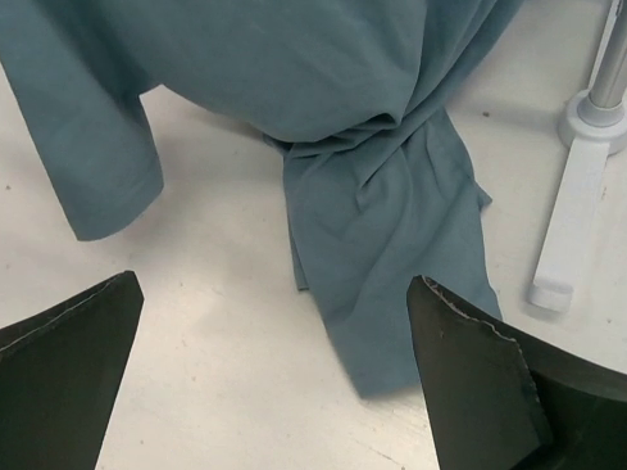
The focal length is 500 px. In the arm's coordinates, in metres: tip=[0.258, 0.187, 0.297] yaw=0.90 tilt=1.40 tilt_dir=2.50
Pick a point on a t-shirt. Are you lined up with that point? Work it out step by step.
T-shirt: at (307, 31)
Going straight down, the gripper lands at: (364, 425)
Offset right in the image ≈ -0.007 m
Offset up in the image ≈ 0.229 m
Image right, in the arm's axes = (cos(yaw), sin(yaw)) = (cos(0.90), sin(0.90)) = (0.622, 0.783)
Image up, in the arm's axes = (-sin(yaw), cos(yaw)) = (-0.783, 0.622)
Move = offset right × image right + offset up × image up = -0.007 × (0.622, 0.783) + 0.229 × (-0.783, 0.622) = (-0.184, 0.137) m
Goal = tip + move = (0.258, 0.187) + (-0.184, 0.137) = (0.074, 0.324) m
Length of the move = √((-0.184)² + 0.137²) = 0.229 m
Lined up (within 0.02 m)? 0.229 ≥ 0.02, so no
